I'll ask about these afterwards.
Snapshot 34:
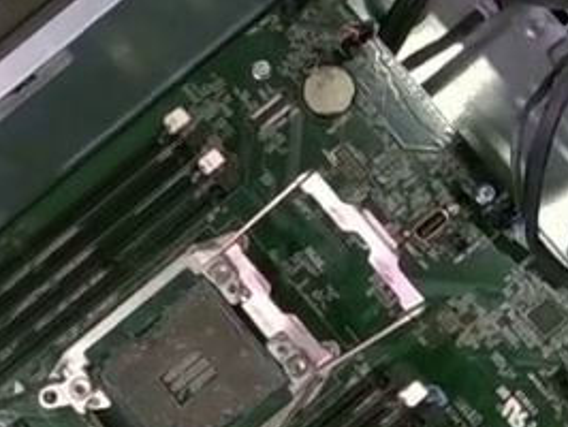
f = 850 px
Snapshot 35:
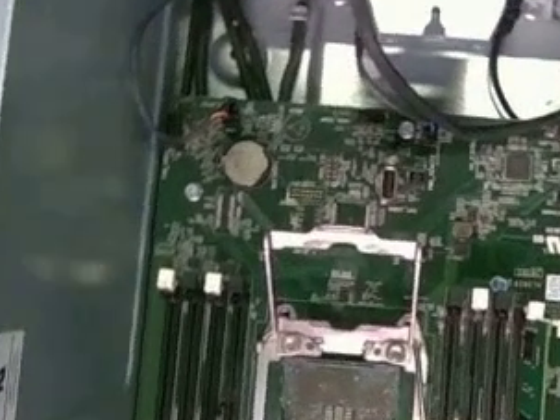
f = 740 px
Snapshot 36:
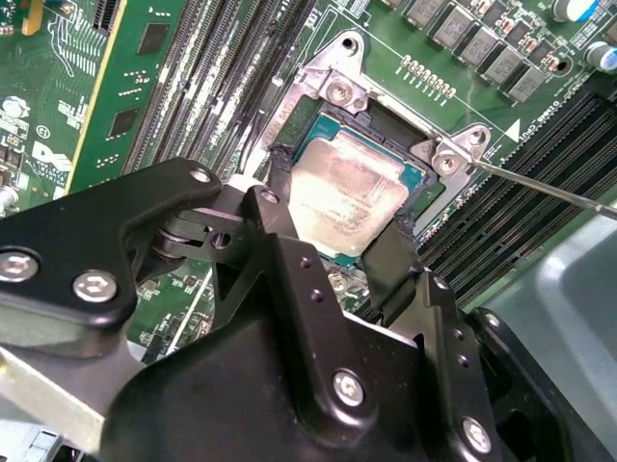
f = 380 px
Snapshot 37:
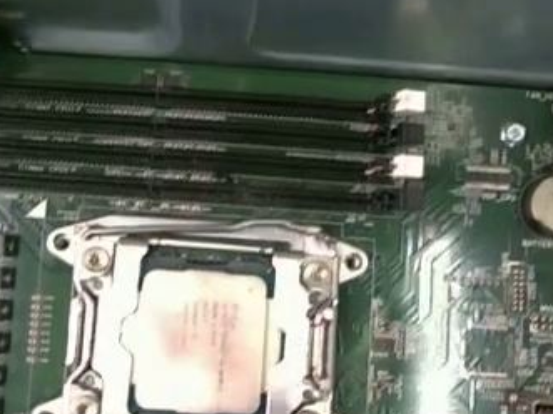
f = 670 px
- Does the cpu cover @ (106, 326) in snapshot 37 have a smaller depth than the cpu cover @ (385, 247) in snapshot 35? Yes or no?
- yes
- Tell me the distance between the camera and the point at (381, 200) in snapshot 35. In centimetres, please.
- 32.8 centimetres
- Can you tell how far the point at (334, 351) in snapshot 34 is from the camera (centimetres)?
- 33.1 centimetres
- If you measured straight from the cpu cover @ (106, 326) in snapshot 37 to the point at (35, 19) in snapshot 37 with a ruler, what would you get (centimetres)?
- 9.7 centimetres
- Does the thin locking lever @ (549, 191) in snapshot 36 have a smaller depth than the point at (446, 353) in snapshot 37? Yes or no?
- yes
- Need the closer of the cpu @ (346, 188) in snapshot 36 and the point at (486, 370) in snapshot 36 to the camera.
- the point at (486, 370) in snapshot 36
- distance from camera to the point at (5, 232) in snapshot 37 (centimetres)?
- 20.6 centimetres
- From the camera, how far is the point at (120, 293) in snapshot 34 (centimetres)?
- 32.7 centimetres
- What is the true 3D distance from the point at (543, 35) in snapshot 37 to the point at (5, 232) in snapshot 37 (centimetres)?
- 17.2 centimetres
